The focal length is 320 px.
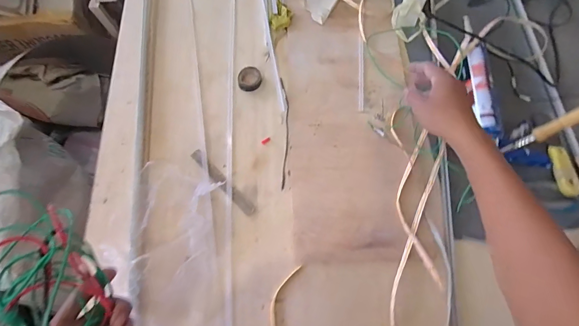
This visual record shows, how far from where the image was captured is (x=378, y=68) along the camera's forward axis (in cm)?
69.7

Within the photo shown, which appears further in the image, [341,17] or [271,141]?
[341,17]

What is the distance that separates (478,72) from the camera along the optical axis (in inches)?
26.16

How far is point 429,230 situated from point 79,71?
1256mm

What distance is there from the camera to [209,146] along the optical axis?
63.2 centimetres

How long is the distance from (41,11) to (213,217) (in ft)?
3.329

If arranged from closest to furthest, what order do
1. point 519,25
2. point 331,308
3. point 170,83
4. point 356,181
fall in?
point 331,308 → point 356,181 → point 170,83 → point 519,25

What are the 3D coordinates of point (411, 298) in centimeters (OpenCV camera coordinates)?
(20.8, 23.1, 54.6)

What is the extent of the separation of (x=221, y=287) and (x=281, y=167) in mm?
239

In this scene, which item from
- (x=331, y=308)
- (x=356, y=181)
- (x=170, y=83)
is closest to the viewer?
(x=331, y=308)

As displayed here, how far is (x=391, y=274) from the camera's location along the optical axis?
0.559 meters

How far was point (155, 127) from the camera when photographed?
0.642 metres

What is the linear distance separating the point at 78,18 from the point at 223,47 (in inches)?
25.28

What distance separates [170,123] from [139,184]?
0.141 meters

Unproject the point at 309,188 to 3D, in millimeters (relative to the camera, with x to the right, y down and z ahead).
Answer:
(38, 49, 608)

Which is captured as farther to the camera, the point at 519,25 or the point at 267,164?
the point at 519,25

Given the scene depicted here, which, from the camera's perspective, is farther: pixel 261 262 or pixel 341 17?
pixel 341 17

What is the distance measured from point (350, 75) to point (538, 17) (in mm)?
510

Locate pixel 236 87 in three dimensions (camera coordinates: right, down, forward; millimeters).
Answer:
(-113, -160, 680)

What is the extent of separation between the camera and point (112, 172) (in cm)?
61.2

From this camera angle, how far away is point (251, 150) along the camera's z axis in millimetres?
639

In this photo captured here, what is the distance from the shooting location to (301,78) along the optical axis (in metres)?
0.693

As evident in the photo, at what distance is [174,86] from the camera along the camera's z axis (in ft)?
2.209
